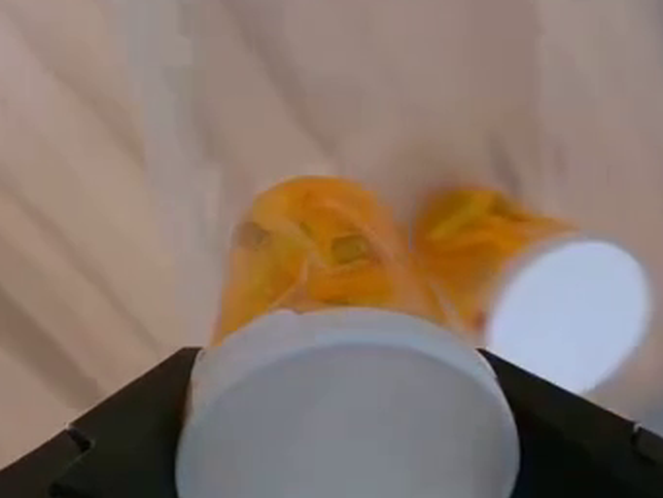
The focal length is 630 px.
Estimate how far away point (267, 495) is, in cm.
7.9
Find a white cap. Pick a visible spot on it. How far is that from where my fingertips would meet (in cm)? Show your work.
Where the fingertips would meet: pixel (341, 370), depth ≈ 10.9 cm
White cap: pixel (347, 458), depth ≈ 7.7 cm
Forward = object depth - fingertip depth = 7.7 - 10.9 = -3.2 cm
Right of the fingertips ≈ -0.2 cm
Down from the fingertips ≈ 0.5 cm
Distance = √(forward² + right² + down²) = √((-3.2)² + (-0.2)² + 0.5²) = 3.2 cm
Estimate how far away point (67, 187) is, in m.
0.206
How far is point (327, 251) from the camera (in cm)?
10.4
